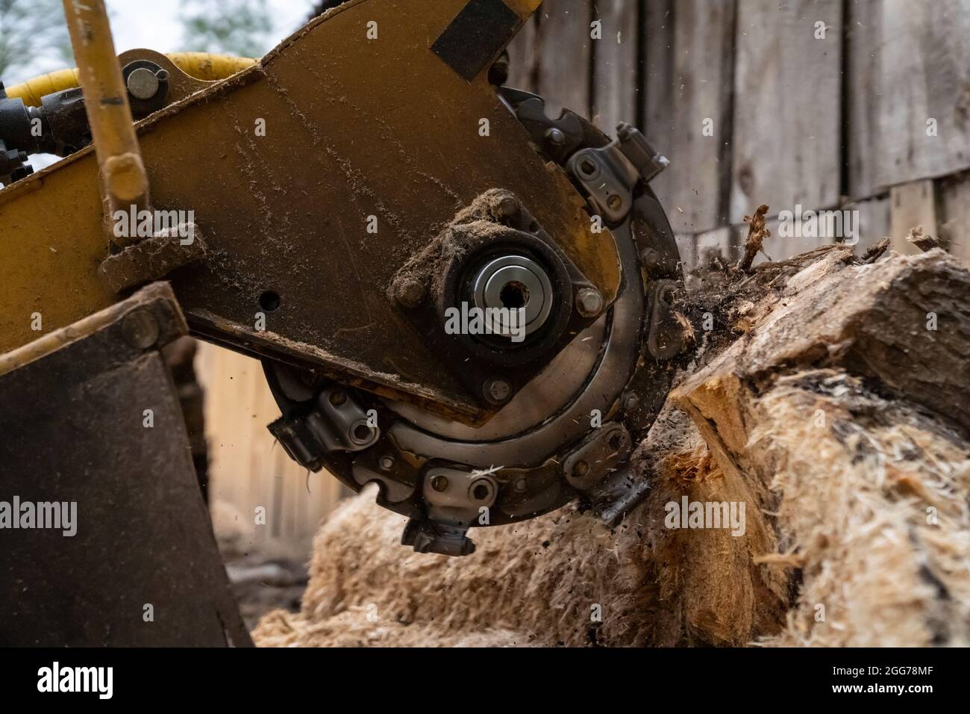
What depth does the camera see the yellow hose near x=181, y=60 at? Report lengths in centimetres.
157.0 cm
